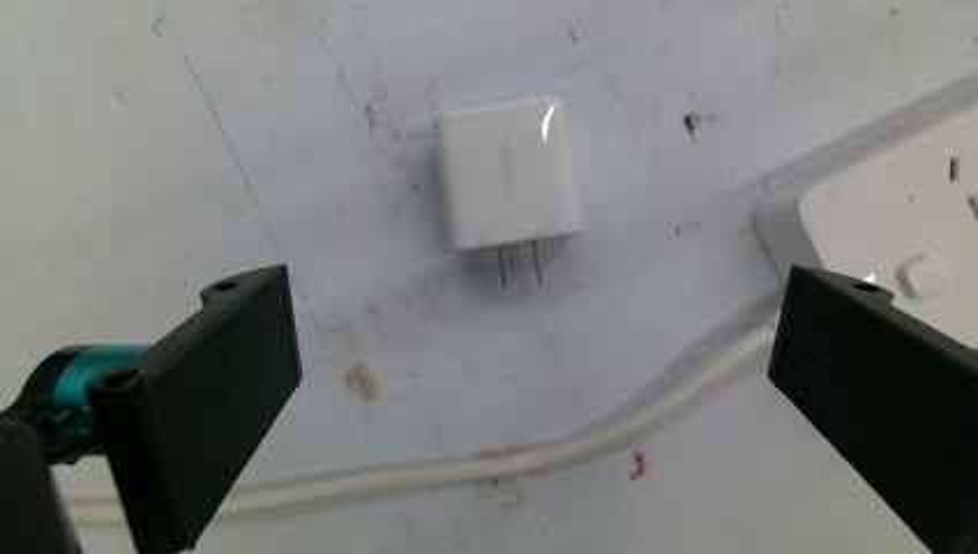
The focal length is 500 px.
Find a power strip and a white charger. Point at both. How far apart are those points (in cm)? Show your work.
Power strip: pixel (877, 225), depth ≈ 16.5 cm
White charger: pixel (503, 141), depth ≈ 17.0 cm
Difference in the image plane ≈ 12.8 cm
Depth difference = 17.0 − 16.5 = 0.5 cm
Total distance = √(difference in the image plane² + depth difference²) = √(12.8² + 0.5²) = 12.8 cm
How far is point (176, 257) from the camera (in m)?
0.20
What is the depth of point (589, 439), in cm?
19.0
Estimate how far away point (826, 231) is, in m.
0.17
